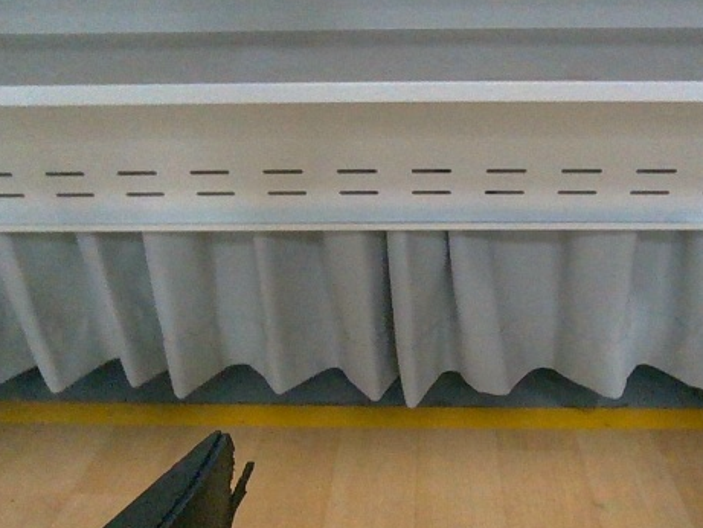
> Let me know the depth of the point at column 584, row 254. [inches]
32 inches
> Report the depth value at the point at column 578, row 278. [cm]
84 centimeters
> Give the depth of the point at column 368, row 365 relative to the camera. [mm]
953 millimeters
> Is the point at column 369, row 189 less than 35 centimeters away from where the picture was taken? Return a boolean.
False
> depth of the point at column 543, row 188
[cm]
77 centimeters
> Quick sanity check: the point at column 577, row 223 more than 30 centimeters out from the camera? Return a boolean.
True
